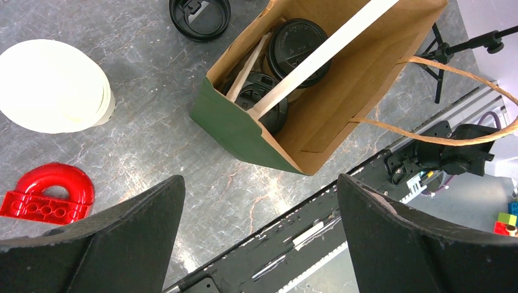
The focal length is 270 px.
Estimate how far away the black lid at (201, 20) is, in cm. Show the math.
True size ≈ 8.7 cm
Endpoints: (173, 20), (229, 20)
Size in pixels = 229 - 173 = 56 px
Depth = focal length × true size / size in pixels = 270 × 8.7 / 56 = 41.9 cm
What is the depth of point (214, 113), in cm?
25.7
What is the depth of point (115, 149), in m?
0.40
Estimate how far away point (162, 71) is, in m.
0.42
